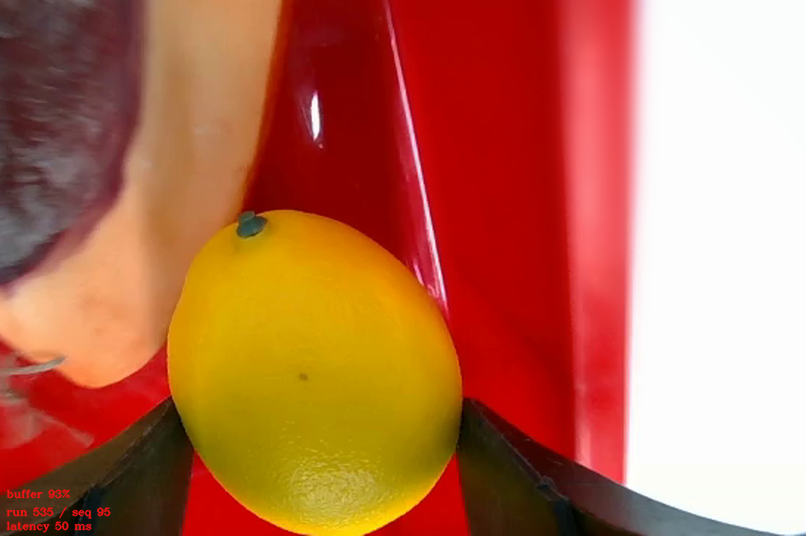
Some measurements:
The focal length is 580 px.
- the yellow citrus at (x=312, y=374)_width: 8 centimetres
